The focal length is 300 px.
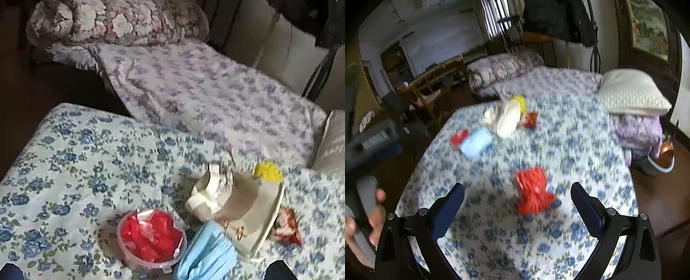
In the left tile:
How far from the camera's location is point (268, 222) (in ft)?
0.813

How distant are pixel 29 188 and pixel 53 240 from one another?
0.211 feet

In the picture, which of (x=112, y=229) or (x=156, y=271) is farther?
(x=112, y=229)

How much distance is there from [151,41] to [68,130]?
41.23 inches

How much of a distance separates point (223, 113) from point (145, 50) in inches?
22.60

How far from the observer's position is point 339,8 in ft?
3.102

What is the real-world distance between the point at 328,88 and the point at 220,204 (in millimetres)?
1326

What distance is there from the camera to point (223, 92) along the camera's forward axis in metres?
1.095

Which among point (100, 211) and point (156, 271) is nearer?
point (156, 271)

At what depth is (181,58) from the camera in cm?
130.5

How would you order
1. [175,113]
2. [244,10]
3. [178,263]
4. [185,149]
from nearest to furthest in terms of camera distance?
[178,263] → [185,149] → [175,113] → [244,10]

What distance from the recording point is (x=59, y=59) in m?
1.133

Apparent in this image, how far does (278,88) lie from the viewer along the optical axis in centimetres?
122.0

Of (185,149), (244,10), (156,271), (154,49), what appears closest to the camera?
(156,271)

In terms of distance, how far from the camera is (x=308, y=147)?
36.70 inches

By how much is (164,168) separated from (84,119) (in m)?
0.123

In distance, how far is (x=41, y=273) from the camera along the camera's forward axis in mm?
197

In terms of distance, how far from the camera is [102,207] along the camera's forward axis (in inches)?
10.60

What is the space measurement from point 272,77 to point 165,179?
1.431 meters

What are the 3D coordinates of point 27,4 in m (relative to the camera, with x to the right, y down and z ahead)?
(-0.866, -0.881, 1.554)

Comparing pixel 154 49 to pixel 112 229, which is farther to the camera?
pixel 154 49

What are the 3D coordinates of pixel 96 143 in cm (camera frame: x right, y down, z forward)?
(-8.9, 0.2, 34.1)

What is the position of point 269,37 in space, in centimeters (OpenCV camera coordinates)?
(52.9, -56.4, 148.3)
